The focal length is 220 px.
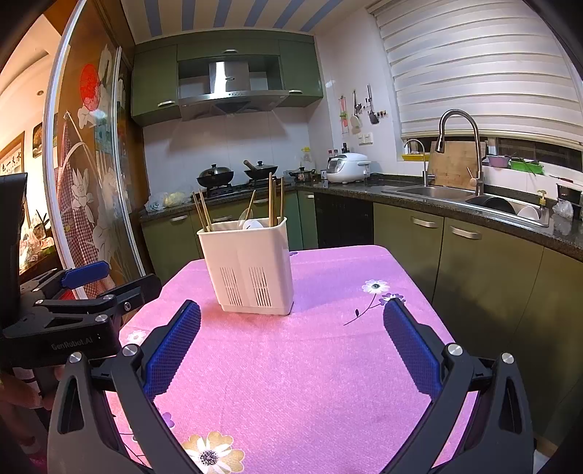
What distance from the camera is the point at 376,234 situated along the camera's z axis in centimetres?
106.6

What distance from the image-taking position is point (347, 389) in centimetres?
21.6

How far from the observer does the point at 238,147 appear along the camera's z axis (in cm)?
207.6

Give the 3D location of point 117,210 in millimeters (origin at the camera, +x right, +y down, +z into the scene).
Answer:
(-1060, -189, 1079)

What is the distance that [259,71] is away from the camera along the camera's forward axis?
192.3cm

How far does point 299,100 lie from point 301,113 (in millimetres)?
288

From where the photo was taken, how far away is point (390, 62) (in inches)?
46.93

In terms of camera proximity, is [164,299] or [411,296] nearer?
[411,296]

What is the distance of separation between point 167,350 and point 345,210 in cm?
128.1

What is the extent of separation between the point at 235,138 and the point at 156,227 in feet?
3.891

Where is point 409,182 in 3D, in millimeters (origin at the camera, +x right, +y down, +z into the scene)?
(834, -404, 1364)

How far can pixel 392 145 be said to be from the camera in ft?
4.708

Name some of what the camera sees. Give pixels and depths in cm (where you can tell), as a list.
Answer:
- cream plastic utensil caddy [251, 268]: 35.2 cm
- glass sliding door [87, 175]
- pink flowered tablecloth [310, 383]: 23.5 cm

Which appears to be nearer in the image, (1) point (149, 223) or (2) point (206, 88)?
(1) point (149, 223)

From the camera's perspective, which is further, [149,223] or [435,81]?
[149,223]

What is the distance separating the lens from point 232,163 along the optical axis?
2094 millimetres

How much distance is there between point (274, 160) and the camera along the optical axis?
2246 mm

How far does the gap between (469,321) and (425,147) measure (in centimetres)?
117.9
